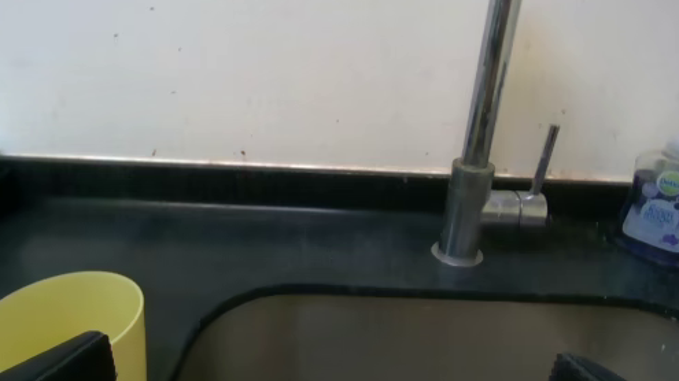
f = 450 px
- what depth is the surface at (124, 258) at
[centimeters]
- about 40.8 cm
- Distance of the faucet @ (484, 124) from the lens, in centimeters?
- about 37.0 cm
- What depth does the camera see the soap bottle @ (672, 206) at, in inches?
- about 16.5 in
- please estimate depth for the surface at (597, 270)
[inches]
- about 16.5 in
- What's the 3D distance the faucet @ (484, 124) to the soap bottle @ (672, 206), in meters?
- about 0.208 m
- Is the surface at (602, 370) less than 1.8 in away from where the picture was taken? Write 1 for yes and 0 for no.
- 0
